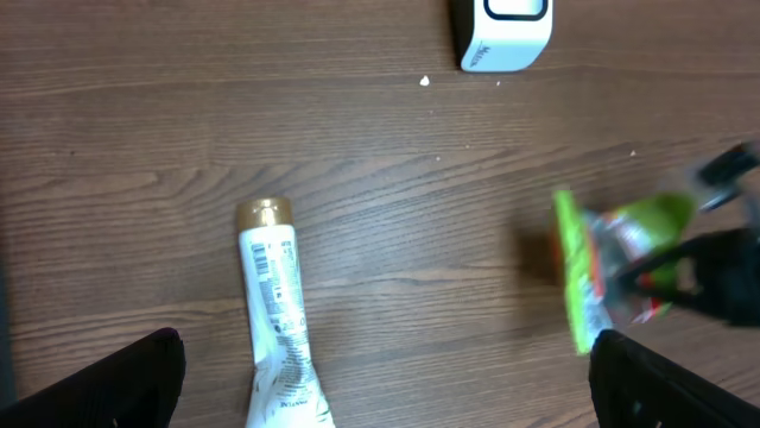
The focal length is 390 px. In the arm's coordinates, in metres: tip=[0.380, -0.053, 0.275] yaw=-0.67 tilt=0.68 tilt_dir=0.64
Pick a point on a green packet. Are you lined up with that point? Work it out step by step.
Green packet: pixel (606, 239)
Spot straight below the gripper: (320, 306)
Gap right in the image ≈ 0.255 m
Gap up in the image ≈ 0.063 m
Image right, in the arm's axes = (cos(yaw), sin(yaw)) = (cos(-0.67), sin(-0.67)) = (0.784, -0.621)
Image up, in the arm's axes = (-sin(yaw), cos(yaw)) = (0.621, 0.784)
Move = gap right * image right + gap up * image up = 0.255 * (0.784, -0.621) + 0.063 * (0.621, 0.784) = (0.239, -0.109) m
Goal = tip + move = (0.380, -0.053) + (0.239, -0.109) = (0.619, -0.162) m
Distance to move = sqrt(0.239^2 + (-0.109)^2) = 0.263 m
Lined up (within 0.02 m)? 0.263 >= 0.02, so no
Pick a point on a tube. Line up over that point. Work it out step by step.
Tube: pixel (289, 402)
Spot straight below the gripper: (320, 306)
Gap right in the image ≈ -0.024 m
Gap up in the image ≈ -0.073 m
Image right, in the arm's axes = (cos(yaw), sin(yaw)) = (cos(-0.67), sin(-0.67)) = (0.784, -0.621)
Image up, in the arm's axes = (-sin(yaw), cos(yaw)) = (0.621, 0.784)
Move = gap right * image right + gap up * image up = -0.024 * (0.784, -0.621) + (-0.073) * (0.621, 0.784) = (-0.064, -0.042) m
Goal = tip + move = (0.380, -0.053) + (-0.064, -0.042) = (0.316, -0.095) m
Distance to move = sqrt((-0.064)^2 + (-0.042)^2) = 0.077 m
Lined up already (within 0.02 m)? 0.077 >= 0.02, so no
